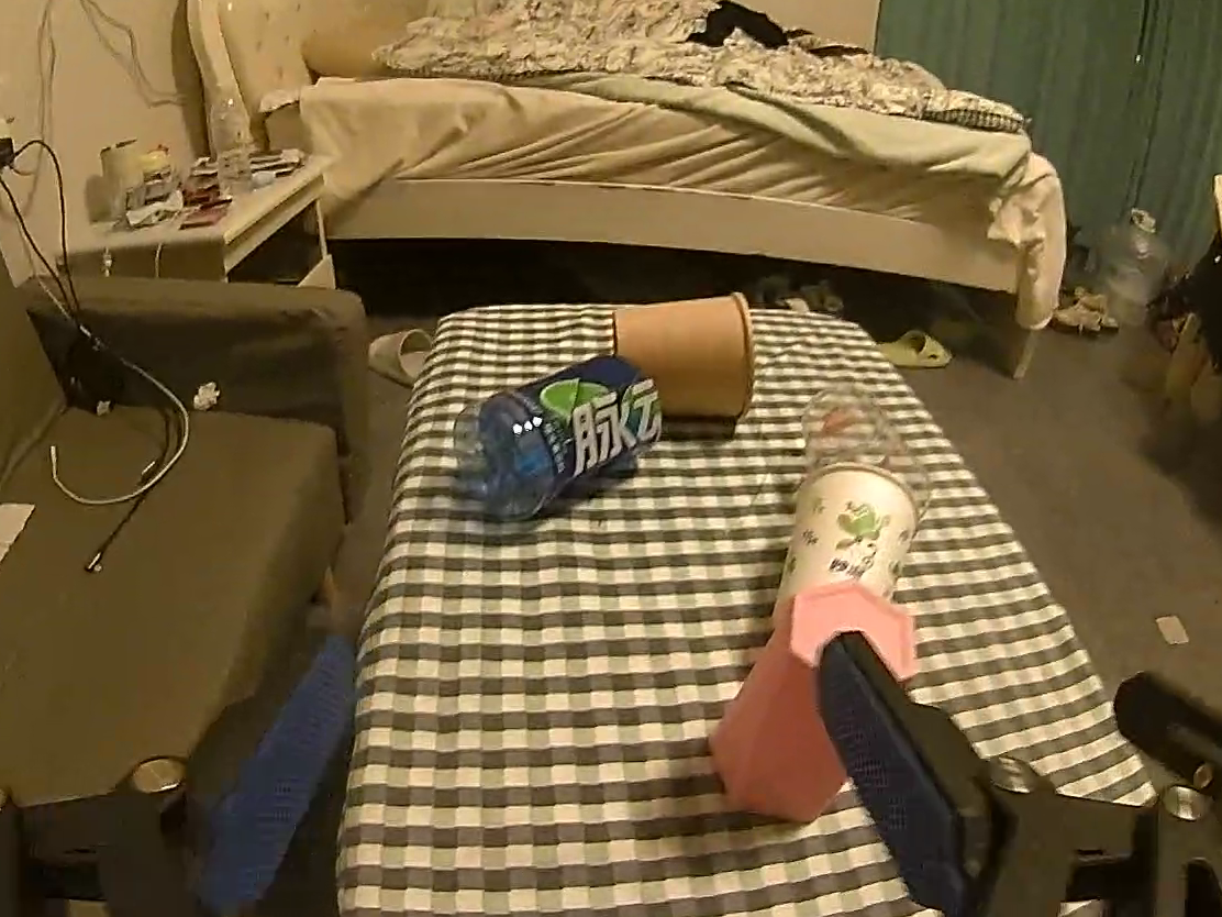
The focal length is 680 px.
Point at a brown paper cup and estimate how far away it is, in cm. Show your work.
Position in the image: (696, 345)
Opposite edges: (681, 301), (688, 417)
Apparent span = √((688 − 681)² + (417 − 301)²) = 116 px
Real span ≈ 7.8 cm
Depth = focal length × real span ÷ apparent span = 680 × 7.8 ÷ 116 = 45.7 cm
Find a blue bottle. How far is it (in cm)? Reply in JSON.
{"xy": [555, 434], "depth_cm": 36.1}
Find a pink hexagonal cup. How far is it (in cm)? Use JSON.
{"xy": [775, 758], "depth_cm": 23.4}
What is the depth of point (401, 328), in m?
1.600
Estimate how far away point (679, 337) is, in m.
0.431
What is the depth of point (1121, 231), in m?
1.974
